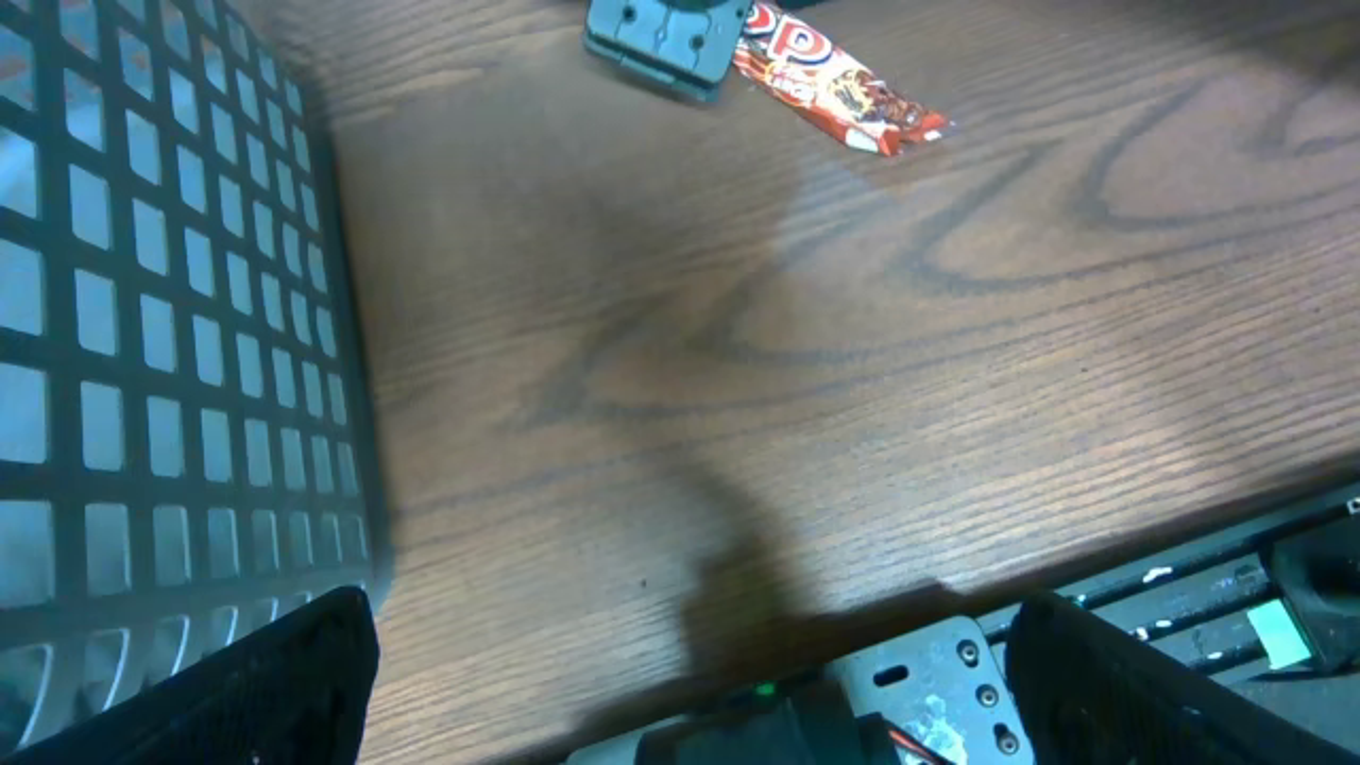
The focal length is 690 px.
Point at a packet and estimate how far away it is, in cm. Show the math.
Pixel: (838, 96)
Edge pixels: (813, 122), (855, 60)
Apparent span = sqrt((855 - 813)^2 + (122 - 60)^2) = 75 px
True span ≈ 4.3 cm
Depth = focal length * true span / apparent span = 690 * 4.3 / 75 = 39.6 cm
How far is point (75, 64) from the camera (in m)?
0.22
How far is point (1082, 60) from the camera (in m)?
0.38
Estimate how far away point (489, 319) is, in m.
0.39
